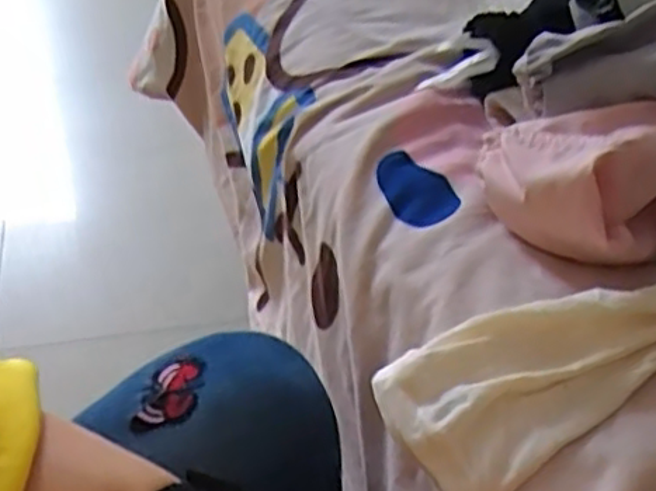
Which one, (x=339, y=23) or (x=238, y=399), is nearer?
(x=238, y=399)

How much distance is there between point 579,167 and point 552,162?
0.021 m

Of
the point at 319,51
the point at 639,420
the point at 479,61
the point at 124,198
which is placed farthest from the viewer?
the point at 124,198

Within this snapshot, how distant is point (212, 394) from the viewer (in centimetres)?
35.1

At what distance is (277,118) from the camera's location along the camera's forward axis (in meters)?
0.565

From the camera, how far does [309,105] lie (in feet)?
1.757

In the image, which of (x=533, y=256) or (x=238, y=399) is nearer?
(x=238, y=399)

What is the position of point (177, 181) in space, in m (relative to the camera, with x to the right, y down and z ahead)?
(-0.264, -0.113, 1.399)

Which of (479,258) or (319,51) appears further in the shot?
(319,51)

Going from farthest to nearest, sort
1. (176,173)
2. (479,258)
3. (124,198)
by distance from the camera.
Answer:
(124,198) → (176,173) → (479,258)

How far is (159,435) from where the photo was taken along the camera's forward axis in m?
0.344

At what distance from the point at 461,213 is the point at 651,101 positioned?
11.5cm

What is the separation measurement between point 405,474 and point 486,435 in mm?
65

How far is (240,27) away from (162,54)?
0.238m

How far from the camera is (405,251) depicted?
417mm

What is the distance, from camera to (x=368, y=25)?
58.9 centimetres

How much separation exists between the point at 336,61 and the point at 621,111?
0.224 meters

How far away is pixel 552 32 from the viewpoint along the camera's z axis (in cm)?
42.6

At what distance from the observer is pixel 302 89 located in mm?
557

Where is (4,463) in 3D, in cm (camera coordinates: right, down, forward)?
(-11.0, 7.5, 27.6)

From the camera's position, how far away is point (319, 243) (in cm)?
48.5

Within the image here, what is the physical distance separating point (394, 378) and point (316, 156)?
19.5 centimetres

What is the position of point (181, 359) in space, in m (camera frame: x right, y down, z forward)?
(-0.067, 0.053, 0.366)
